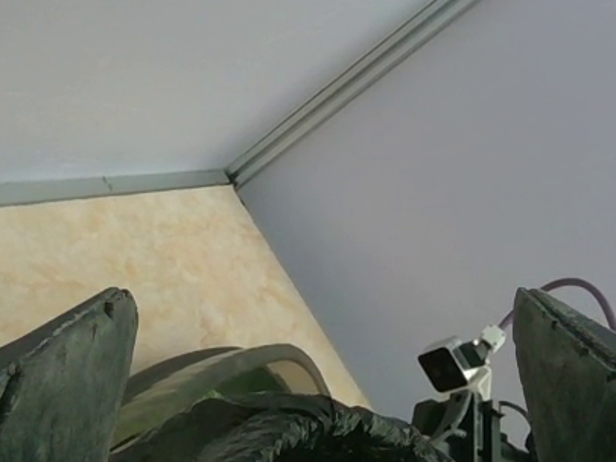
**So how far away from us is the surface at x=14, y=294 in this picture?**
0.501 meters.

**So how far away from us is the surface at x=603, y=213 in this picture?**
0.784 meters.

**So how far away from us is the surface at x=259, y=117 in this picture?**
0.846 meters.

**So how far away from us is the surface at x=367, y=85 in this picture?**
0.878 meters.

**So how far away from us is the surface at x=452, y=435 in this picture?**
0.524 meters.

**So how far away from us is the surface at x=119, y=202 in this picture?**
0.673 meters.

